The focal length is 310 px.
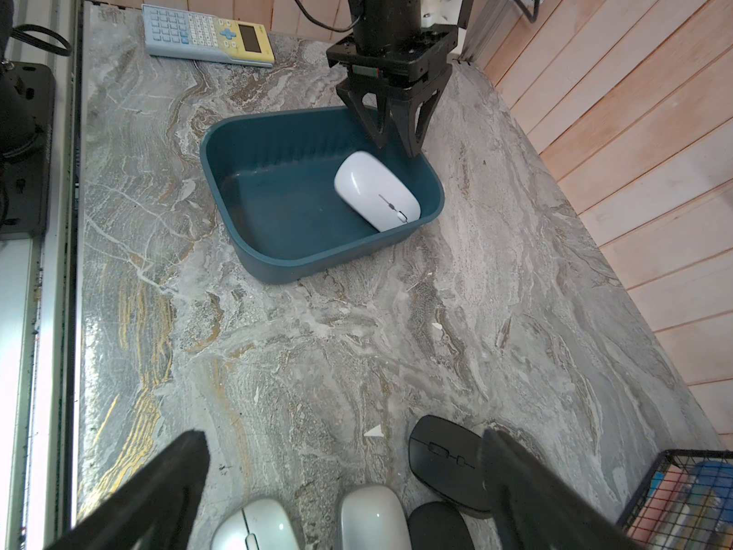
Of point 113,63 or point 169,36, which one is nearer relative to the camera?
point 113,63

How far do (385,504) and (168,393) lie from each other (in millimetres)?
192

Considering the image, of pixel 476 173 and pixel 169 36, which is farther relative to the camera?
pixel 476 173

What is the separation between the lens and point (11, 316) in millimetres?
220

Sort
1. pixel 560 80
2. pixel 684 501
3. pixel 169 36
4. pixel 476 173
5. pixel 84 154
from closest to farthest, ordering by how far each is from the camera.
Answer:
pixel 84 154 < pixel 684 501 < pixel 169 36 < pixel 476 173 < pixel 560 80

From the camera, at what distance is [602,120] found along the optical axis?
538 millimetres

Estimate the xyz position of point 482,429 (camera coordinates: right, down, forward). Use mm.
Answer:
(117, 148, 326)

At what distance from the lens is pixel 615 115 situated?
523 millimetres

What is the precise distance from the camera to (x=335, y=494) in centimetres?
25.5

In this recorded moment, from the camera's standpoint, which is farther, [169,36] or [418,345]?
[169,36]

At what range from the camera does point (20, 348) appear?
0.215 metres

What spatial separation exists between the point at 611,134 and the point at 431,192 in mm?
383

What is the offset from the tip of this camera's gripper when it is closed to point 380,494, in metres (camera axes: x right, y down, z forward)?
(0.016, 0.116, 0.156)

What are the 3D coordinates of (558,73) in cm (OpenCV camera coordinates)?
(34.8, -34.3, 58.0)

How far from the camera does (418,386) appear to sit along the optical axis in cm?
32.0

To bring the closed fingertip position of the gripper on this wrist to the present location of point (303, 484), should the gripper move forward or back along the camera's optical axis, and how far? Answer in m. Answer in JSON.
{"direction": "forward", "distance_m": 0.153}

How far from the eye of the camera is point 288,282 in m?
0.308

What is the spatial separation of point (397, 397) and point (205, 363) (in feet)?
0.592

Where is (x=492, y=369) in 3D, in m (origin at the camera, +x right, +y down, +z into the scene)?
(0.141, 0.100, 0.362)

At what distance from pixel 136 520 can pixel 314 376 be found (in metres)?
0.227

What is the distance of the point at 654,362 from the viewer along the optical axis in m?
0.467

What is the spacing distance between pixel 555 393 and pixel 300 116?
41.6 centimetres

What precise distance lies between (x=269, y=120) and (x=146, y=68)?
20.3cm

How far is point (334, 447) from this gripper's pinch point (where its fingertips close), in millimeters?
196

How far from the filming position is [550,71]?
23.28 inches

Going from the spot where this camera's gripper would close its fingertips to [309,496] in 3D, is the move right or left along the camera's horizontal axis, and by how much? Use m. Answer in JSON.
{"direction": "left", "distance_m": 0.041}

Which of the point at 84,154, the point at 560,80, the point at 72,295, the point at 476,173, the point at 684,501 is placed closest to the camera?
the point at 72,295
